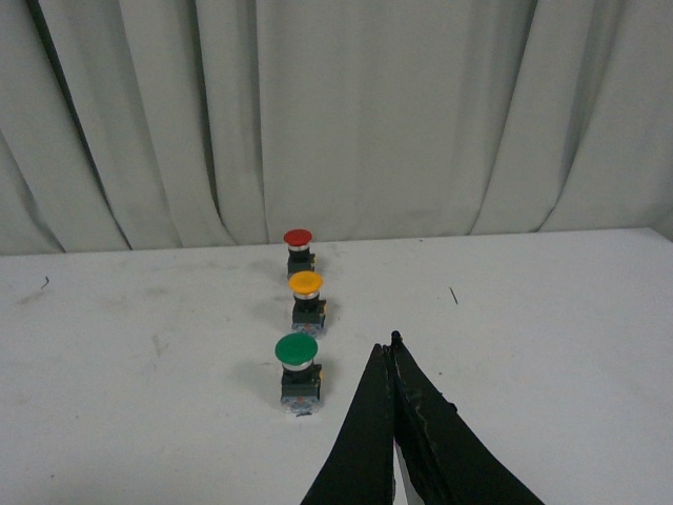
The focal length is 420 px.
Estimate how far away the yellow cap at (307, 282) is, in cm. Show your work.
True size ≈ 3.6 cm
Edges: (289, 287), (320, 279)
Apparent size = √((320 − 289)² + (287 − 279)²) = 32 px
Depth = focal length × true size ÷ apparent size = 420 × 3.6 ÷ 32 = 47.2 cm
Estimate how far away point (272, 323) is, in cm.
52.1
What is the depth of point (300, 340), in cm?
38.0
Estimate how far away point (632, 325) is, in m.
0.50
